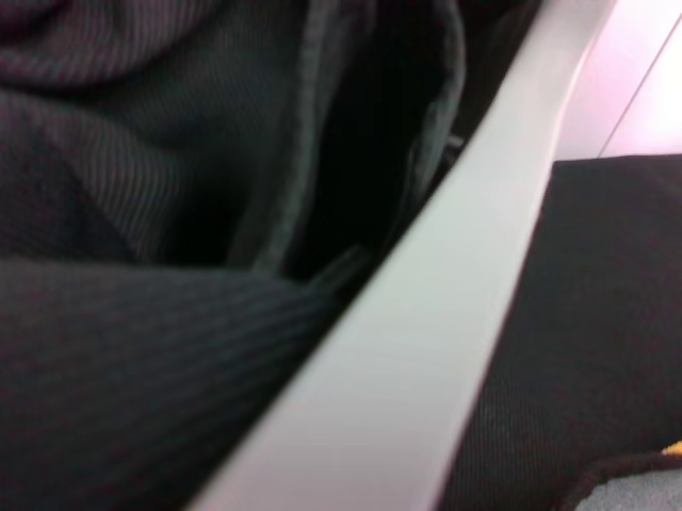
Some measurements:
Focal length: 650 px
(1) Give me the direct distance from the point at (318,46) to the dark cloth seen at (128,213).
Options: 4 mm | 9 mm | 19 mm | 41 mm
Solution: 41 mm
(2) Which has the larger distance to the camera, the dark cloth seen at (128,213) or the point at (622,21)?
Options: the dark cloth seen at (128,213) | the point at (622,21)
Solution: the point at (622,21)
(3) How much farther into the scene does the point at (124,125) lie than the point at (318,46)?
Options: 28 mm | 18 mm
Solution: 28 mm
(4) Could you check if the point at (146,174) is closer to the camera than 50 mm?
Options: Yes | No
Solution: No
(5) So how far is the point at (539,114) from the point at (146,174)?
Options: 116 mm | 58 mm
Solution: 58 mm
